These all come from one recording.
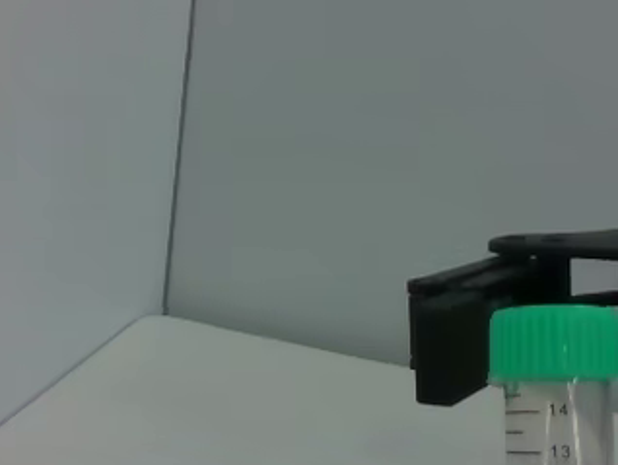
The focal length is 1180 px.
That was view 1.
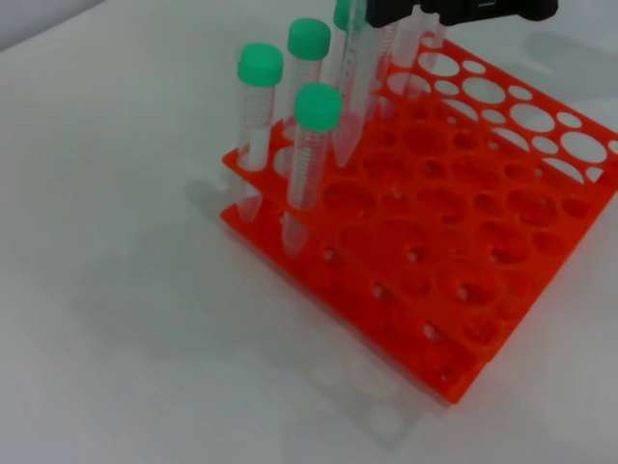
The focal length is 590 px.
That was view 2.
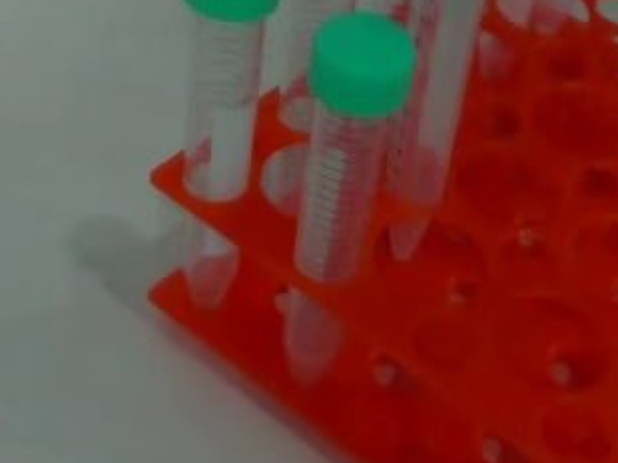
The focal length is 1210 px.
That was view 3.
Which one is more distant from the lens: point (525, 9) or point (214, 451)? point (525, 9)
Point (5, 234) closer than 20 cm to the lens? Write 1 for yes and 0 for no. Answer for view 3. 0
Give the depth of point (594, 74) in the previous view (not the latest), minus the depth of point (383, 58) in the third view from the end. -31.3 cm
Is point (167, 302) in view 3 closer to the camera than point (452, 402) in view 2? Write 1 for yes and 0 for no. 0
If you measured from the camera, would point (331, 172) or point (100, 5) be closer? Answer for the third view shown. point (331, 172)
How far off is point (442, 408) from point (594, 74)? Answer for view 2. 35.9 cm
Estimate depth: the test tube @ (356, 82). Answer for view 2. 28.3 cm
